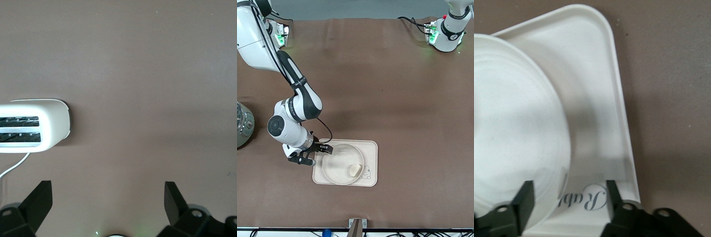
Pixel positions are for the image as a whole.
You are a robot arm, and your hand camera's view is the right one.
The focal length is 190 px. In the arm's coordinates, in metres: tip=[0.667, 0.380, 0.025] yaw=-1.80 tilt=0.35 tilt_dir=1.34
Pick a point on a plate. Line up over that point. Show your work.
Plate: pixel (507, 133)
Going straight down, the gripper lands at: (578, 179)
Offset right in the image: about -0.078 m
Offset up in the image: about 0.040 m
Image right, in the arm's axes = (cos(yaw), sin(yaw)) = (cos(-1.80), sin(-1.80)) = (-0.227, -0.974)
Image up, in the arm's axes = (-sin(yaw), cos(yaw)) = (0.974, -0.227)
Move = offset right * image right + offset up * image up = -0.078 * (-0.227, -0.974) + 0.040 * (0.974, -0.227) = (0.057, 0.067) m
Target = tip + move = (0.667, 0.380) + (0.057, 0.067) = (0.724, 0.447) m
Length of the move = sqrt(0.057^2 + 0.067^2) = 0.088 m
Lined up already (within 0.02 m)? 0.088 >= 0.02, so no
